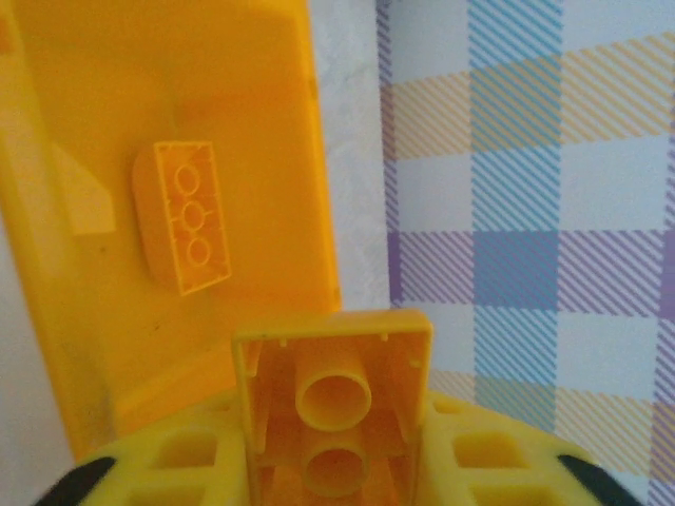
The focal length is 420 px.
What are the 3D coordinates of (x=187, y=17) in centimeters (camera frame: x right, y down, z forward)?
(-4.6, -7.6, 13.1)

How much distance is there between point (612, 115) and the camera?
392 millimetres

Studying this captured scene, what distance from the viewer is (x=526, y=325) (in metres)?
0.465

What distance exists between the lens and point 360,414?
7.2 cm

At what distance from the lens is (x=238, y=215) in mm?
193

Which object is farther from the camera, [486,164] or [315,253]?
[486,164]

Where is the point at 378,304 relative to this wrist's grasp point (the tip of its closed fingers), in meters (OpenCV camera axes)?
(0.047, 0.016, 0.336)

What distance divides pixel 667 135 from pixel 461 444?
0.442 meters

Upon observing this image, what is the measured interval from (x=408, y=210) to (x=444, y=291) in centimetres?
10.8

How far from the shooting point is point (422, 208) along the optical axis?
500 mm

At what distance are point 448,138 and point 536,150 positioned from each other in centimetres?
9.3

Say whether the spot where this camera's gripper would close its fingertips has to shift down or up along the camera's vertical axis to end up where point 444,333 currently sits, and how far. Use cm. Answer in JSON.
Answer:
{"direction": "down", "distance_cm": 6.3}

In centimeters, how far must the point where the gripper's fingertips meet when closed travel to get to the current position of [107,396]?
5.3

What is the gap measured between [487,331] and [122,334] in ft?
1.375

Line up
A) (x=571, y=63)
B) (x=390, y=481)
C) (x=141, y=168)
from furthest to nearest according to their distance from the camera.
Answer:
(x=571, y=63), (x=141, y=168), (x=390, y=481)

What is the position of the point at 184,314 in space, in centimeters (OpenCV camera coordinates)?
(-7.3, 3.0, 20.4)

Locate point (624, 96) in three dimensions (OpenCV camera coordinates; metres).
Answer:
(0.276, -0.149, 0.385)

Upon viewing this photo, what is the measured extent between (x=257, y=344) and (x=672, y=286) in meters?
0.470

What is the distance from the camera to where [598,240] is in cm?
41.7

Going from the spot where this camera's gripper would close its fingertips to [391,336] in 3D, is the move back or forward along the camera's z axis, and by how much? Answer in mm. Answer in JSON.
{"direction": "back", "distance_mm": 18}

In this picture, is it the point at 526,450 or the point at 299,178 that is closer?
the point at 526,450

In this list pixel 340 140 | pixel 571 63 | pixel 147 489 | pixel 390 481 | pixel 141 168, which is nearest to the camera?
pixel 147 489

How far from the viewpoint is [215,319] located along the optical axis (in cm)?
21.9

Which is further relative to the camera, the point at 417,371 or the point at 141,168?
the point at 141,168

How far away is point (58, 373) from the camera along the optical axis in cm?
8.4

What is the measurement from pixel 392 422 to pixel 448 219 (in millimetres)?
434

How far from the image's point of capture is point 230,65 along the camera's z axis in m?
0.161
